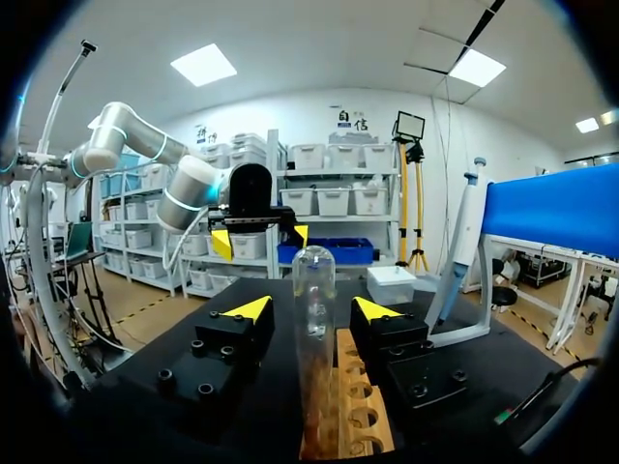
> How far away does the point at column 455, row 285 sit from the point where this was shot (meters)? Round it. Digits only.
0.2
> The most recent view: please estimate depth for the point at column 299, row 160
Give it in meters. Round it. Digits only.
1.8
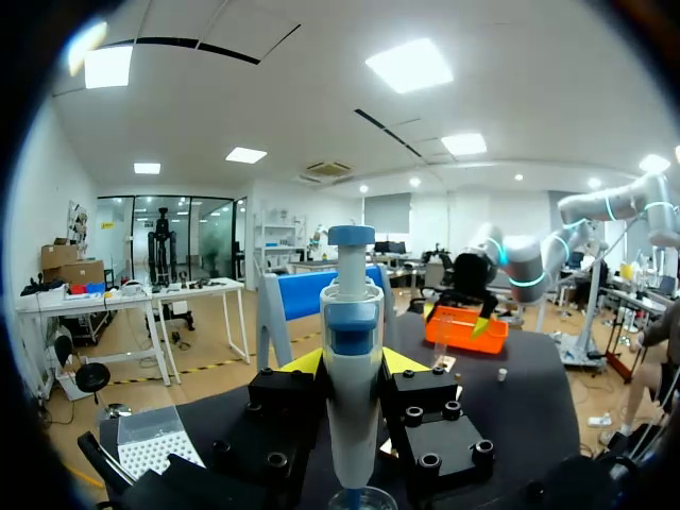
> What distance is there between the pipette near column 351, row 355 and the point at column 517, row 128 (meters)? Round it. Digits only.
3.3
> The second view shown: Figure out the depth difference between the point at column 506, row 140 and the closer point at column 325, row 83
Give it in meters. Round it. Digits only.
0.6
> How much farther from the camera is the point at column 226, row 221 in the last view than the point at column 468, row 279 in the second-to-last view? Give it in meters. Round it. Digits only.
3.4
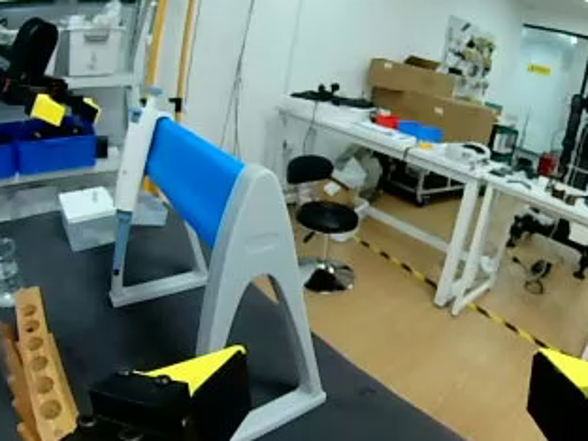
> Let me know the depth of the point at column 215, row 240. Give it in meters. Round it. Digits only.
0.3
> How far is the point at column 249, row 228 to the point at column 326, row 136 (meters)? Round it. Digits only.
3.1
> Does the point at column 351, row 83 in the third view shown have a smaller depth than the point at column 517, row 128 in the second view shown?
No
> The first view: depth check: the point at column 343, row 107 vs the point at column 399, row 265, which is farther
point at column 343, row 107
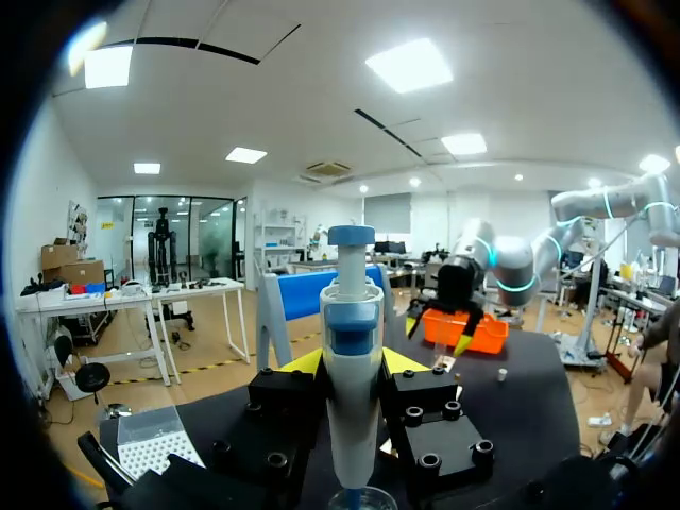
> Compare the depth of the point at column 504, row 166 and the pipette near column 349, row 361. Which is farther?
point at column 504, row 166
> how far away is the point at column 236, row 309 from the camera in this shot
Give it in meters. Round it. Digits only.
3.4
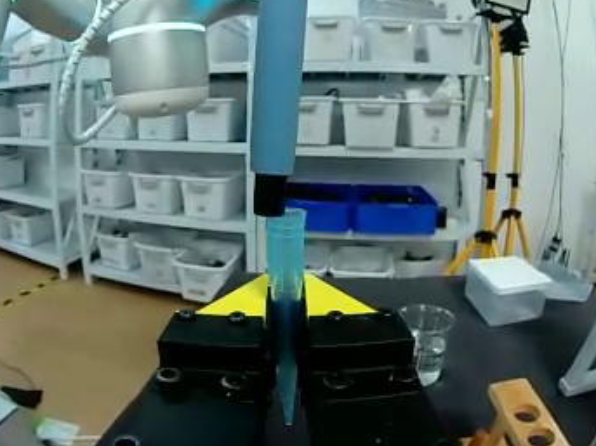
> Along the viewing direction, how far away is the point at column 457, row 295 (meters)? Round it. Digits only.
0.6
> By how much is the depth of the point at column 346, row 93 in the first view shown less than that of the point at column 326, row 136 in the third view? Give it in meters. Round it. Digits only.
1.0
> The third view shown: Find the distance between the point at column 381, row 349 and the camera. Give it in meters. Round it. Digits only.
1.6
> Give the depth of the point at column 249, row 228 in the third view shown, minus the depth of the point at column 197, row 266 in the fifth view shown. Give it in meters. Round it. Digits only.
-1.6
